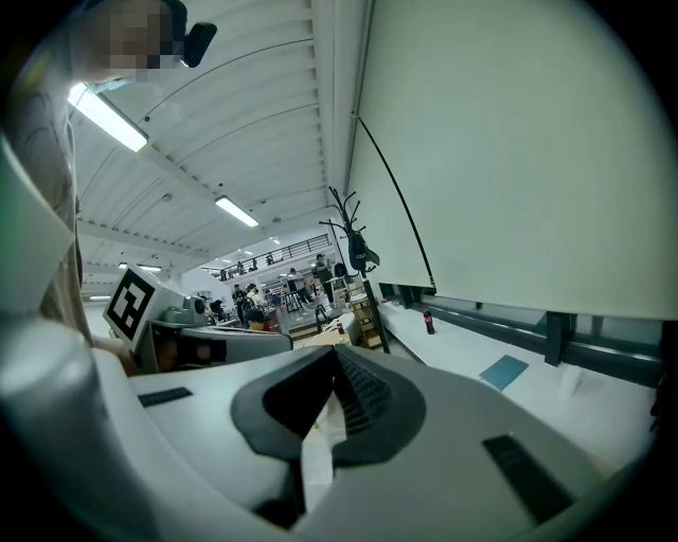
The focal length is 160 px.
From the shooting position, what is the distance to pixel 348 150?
1.921 m

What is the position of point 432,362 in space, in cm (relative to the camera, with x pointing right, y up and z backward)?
(75.5, -73.4, -104.2)

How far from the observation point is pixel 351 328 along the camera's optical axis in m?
2.201

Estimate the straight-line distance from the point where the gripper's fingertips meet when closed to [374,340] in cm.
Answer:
224.6

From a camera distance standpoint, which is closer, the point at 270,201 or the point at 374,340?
the point at 374,340

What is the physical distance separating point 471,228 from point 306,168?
2.590 m

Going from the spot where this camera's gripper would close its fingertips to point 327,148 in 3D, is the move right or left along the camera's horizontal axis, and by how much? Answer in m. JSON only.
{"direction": "left", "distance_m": 0.106}

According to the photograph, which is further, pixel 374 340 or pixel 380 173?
pixel 374 340

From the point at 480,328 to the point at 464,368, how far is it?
0.366 metres

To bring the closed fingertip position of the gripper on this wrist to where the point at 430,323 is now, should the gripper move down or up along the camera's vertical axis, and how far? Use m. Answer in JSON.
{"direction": "down", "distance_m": 0.382}

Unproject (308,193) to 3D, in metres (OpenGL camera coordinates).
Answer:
(-0.578, 1.599, -3.172)

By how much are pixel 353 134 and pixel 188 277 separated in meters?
5.411

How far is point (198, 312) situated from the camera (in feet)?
0.513

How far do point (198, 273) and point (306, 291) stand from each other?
3352mm

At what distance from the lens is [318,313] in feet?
10.349

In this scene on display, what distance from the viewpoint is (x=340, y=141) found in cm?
171.7

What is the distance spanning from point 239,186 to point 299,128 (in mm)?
1329

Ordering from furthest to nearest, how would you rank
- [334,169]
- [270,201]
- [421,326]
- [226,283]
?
[226,283] > [270,201] > [334,169] > [421,326]

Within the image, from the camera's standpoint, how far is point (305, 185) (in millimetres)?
2886

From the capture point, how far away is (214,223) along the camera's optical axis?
9.370ft

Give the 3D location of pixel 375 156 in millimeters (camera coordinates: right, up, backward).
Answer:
(381, 1097, -1348)

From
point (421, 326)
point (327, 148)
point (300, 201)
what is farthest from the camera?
point (300, 201)

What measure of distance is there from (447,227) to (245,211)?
2.860 metres

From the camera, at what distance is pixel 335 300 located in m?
4.214

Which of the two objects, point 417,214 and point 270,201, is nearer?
point 417,214

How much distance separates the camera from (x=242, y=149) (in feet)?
5.158

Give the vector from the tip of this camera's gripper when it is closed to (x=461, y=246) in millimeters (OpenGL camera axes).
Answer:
(707, 181, -655)
